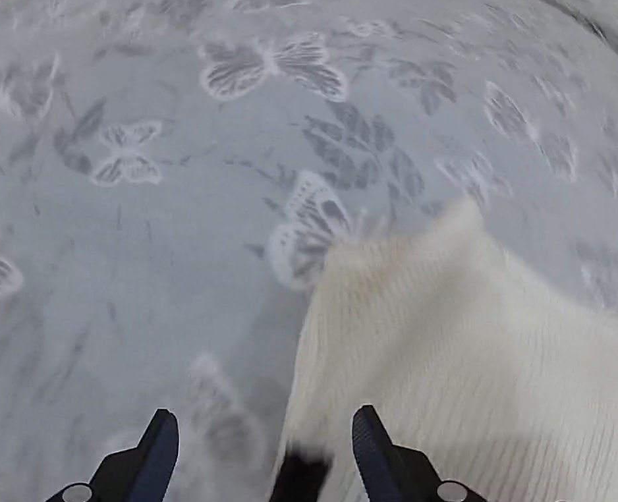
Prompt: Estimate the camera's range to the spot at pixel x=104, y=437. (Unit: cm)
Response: The spot at pixel x=104, y=437 sits about 15.9cm away.

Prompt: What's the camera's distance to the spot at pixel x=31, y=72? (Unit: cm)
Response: Approximately 30.3cm.

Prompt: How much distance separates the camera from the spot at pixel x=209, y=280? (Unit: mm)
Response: 216mm or so.

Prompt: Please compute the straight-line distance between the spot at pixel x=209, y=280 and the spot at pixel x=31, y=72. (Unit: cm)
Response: roughly 30.4cm

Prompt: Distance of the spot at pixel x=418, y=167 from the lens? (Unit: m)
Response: 0.301m.

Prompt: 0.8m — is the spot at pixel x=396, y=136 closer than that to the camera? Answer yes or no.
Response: yes

